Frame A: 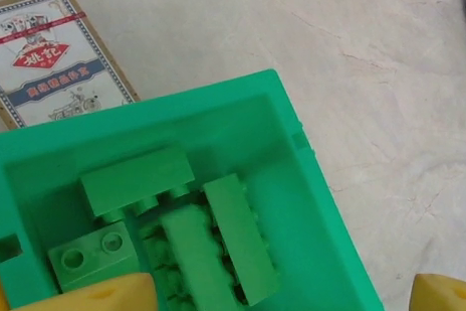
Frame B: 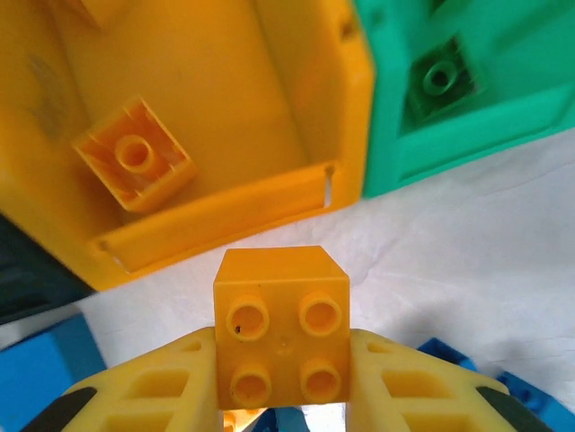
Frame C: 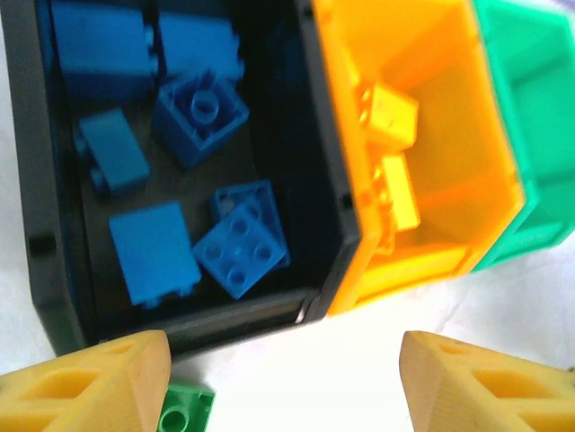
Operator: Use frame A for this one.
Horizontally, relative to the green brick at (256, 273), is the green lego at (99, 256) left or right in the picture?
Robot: left
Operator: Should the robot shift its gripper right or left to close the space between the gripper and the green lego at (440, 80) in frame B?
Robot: right
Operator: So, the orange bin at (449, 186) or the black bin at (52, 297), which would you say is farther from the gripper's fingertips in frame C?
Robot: the orange bin
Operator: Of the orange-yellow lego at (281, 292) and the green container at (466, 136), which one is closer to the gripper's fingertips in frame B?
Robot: the orange-yellow lego
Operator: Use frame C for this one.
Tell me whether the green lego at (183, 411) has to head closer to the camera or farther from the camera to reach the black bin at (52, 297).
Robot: closer
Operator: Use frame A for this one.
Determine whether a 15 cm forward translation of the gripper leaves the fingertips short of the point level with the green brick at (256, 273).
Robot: no
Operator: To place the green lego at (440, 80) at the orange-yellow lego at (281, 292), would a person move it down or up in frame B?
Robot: down
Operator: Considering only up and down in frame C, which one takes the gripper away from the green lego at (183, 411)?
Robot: up
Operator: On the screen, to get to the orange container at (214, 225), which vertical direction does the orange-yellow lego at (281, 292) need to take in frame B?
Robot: up
